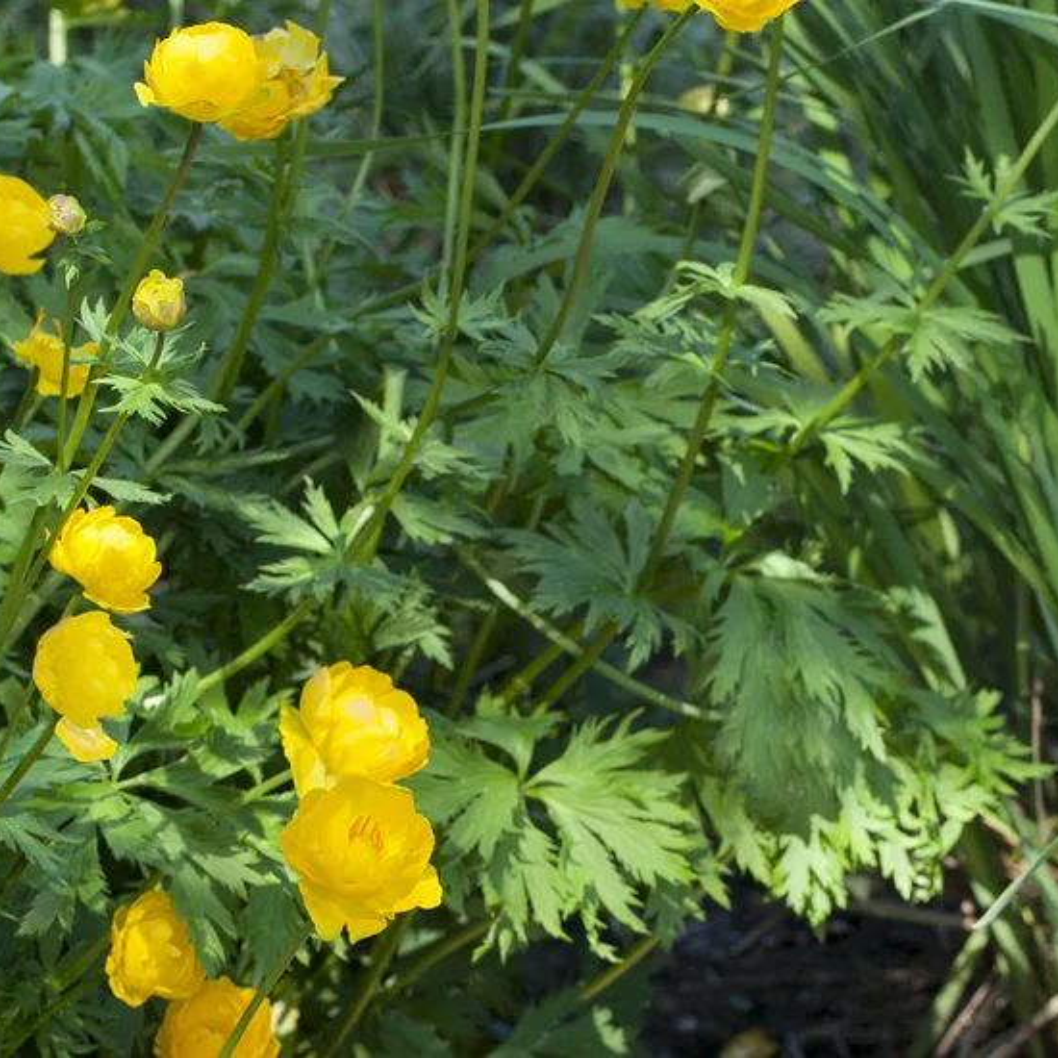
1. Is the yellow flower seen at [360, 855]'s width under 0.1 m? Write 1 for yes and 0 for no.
1
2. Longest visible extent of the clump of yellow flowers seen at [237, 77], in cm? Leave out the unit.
6.0
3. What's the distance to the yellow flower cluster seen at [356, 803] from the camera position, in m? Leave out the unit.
0.797
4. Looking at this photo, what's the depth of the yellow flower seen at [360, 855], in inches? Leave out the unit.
31.0
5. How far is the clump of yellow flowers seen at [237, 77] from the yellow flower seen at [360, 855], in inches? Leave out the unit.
9.3
